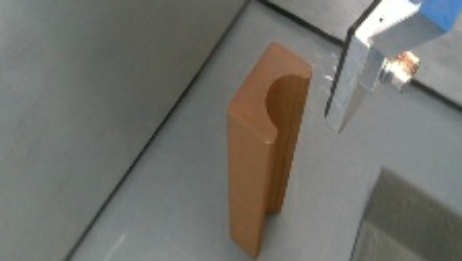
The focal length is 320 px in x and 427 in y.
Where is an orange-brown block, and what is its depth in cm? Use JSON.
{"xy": [265, 114], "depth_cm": 16.8}
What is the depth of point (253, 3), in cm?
43.0
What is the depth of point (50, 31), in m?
0.270
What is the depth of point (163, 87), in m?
0.337
